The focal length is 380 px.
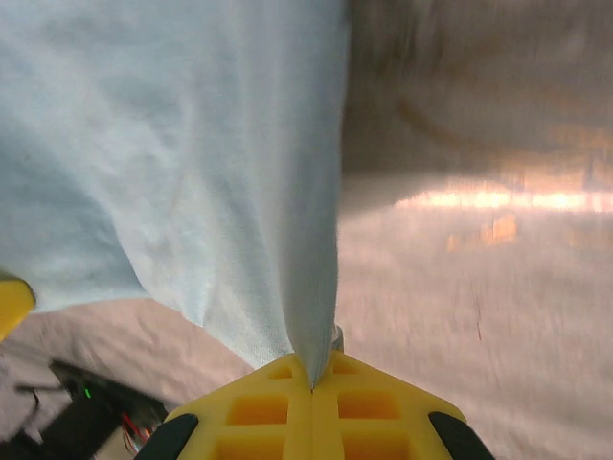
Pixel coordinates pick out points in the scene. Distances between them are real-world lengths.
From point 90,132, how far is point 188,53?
0.067 meters

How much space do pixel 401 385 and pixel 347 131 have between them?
0.078 meters

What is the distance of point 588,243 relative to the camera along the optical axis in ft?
0.347

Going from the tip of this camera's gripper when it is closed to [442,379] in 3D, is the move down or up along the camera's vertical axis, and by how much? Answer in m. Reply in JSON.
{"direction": "down", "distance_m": 0.031}

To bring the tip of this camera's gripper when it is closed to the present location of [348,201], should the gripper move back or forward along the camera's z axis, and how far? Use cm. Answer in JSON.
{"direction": "forward", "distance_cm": 4.1}

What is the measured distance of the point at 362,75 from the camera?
10.8 centimetres

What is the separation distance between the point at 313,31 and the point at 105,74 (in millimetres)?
89

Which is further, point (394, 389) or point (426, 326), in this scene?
point (426, 326)

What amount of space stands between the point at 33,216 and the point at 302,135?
14.7 cm

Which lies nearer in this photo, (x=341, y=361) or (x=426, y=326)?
(x=341, y=361)

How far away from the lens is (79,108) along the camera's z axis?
0.156 metres

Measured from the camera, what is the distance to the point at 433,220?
124 mm

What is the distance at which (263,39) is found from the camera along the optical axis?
10.7 centimetres

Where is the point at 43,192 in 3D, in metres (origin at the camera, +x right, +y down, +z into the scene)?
(-0.127, -0.018, 0.178)

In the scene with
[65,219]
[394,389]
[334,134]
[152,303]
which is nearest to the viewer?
[394,389]

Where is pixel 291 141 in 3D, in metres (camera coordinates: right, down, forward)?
(-0.005, -0.027, 0.113)

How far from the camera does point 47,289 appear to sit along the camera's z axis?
0.179m

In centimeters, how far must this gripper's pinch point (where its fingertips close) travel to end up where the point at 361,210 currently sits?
6.2

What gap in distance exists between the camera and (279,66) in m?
0.107

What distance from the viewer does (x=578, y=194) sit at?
0.100 meters

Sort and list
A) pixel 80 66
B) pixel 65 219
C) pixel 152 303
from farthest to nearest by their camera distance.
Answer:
pixel 152 303, pixel 65 219, pixel 80 66

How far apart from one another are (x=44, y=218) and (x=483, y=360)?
8.18 inches

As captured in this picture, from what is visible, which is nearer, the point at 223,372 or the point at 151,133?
the point at 151,133

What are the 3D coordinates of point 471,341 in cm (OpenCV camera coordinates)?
(6.4, 4.3, 14.5)

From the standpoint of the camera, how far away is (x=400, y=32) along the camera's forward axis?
3.82 inches

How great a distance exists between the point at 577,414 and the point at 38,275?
0.239 meters

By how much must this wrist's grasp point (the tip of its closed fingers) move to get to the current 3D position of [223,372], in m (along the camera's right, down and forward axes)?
(-0.060, 0.065, 0.170)
